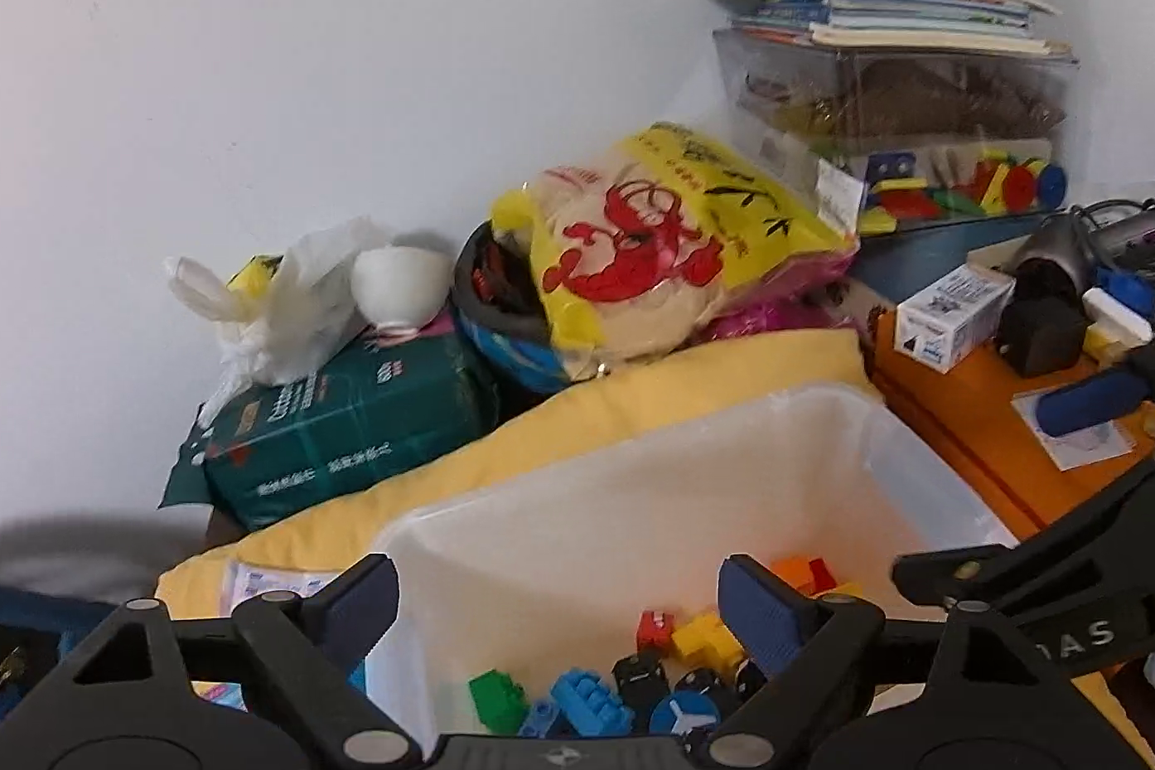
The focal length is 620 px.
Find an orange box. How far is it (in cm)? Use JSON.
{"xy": [973, 417], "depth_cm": 34.8}
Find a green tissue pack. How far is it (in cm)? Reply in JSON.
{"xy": [343, 433], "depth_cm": 49.4}
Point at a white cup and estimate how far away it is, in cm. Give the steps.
Location: (401, 288)
Opposite edges: (352, 290), (448, 290)
Apparent size = 448 - 352 = 96 px
Real size ≈ 8.7 cm
Depth = focal length × real size / apparent size = 620 × 8.7 / 96 = 56.2 cm
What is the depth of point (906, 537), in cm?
27.3
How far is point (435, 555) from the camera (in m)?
0.300
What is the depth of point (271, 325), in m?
0.467
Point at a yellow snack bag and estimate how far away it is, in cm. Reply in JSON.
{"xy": [666, 251], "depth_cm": 42.0}
